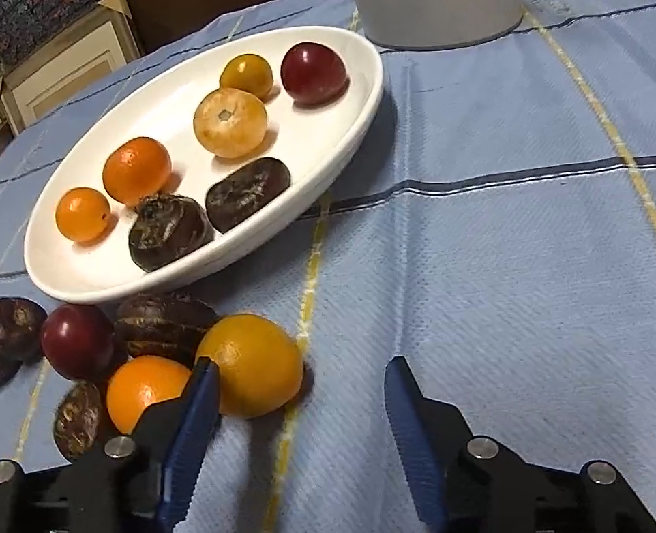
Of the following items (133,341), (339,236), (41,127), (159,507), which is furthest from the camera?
(41,127)

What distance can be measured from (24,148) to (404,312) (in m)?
0.628

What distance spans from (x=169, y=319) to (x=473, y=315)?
0.362ft

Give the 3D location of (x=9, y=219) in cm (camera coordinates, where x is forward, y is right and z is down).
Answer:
(35.7, -34.3, -5.1)

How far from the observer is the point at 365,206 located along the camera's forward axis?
196 mm

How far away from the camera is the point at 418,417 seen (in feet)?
0.293

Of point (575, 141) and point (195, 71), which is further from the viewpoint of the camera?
point (195, 71)

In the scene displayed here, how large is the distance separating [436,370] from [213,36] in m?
0.492

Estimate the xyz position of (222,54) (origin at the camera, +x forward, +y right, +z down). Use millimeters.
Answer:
(317, -88, -180)

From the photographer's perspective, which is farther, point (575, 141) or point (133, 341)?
point (575, 141)

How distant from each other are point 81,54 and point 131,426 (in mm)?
1296

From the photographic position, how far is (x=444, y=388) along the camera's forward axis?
13.3 cm

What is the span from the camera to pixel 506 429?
11.7 cm

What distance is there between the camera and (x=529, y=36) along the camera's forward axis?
0.823 feet

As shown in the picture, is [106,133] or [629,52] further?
[106,133]

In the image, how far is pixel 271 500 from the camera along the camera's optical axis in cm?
12.5

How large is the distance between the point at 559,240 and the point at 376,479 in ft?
0.372

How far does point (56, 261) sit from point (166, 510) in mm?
215

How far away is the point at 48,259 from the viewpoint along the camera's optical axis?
0.720ft

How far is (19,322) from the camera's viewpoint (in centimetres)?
19.4

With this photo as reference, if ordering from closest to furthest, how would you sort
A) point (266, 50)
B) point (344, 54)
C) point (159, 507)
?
point (159, 507) < point (344, 54) < point (266, 50)

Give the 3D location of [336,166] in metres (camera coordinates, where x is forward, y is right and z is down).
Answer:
(0.170, 0.004, -0.041)

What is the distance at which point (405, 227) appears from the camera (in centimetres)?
17.7
